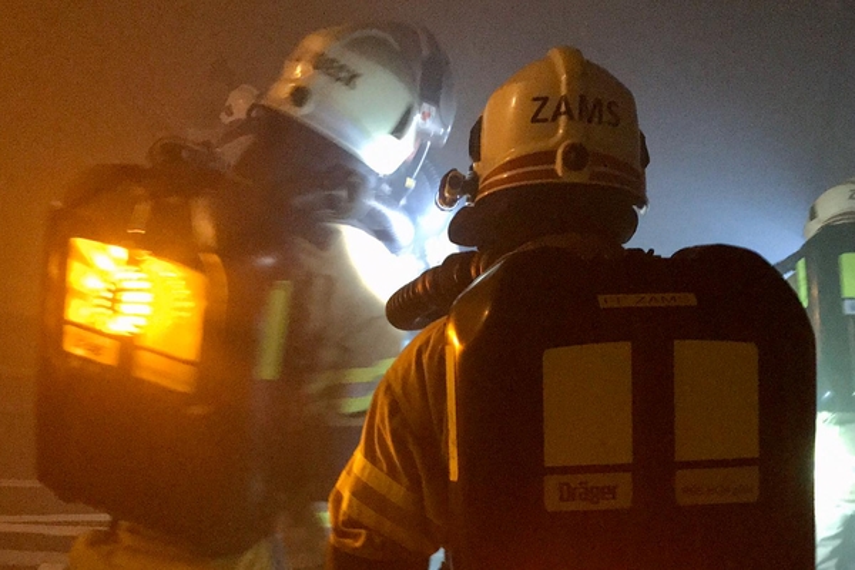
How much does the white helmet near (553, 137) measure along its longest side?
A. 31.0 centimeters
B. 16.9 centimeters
A

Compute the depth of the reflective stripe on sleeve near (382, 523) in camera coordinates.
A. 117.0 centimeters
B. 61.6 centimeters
A

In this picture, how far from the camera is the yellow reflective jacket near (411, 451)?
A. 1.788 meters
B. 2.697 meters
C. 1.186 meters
C

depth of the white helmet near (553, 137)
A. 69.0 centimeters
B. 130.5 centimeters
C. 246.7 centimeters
B

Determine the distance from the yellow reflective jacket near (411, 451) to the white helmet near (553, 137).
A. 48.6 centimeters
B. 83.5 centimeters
A

